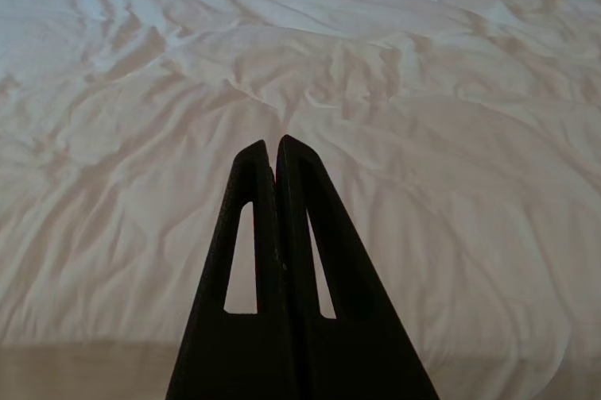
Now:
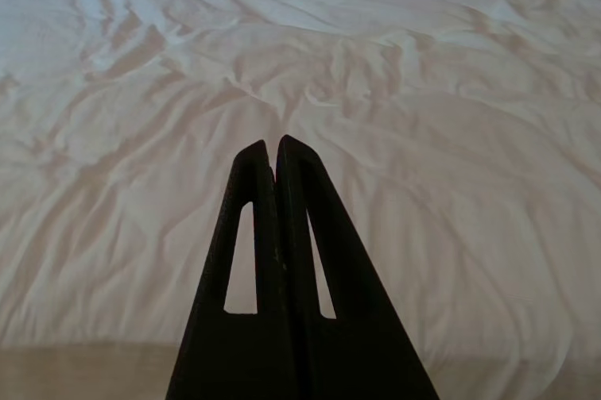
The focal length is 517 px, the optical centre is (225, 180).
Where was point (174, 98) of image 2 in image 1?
[174, 100]
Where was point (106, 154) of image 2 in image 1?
[106, 154]
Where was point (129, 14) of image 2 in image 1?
[130, 16]
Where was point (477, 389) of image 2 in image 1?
[476, 388]
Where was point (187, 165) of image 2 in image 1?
[187, 166]
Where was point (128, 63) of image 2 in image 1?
[128, 65]
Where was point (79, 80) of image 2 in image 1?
[79, 81]
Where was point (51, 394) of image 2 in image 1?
[51, 393]
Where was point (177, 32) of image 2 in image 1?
[178, 33]
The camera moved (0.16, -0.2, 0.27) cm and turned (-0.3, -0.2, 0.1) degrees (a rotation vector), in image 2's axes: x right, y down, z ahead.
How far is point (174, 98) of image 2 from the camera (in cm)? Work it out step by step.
Same point in image 1: (174, 100)
Lens distortion: small
Without the rotation = (174, 100) rotated by (0.3, 0.2, -0.1) degrees = (176, 97)
Parallax in x = 176 - 174 = 2 px, too small to triangulate
Depth ≈ 57.0 cm
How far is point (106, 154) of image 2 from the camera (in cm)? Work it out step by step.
Same point in image 1: (106, 154)
Lens distortion: small
Without the rotation = (106, 154) rotated by (0.3, 0.2, -0.1) degrees = (108, 152)
Parallax in x = 108 - 106 = 2 px, too small to triangulate
Depth ≈ 49.8 cm
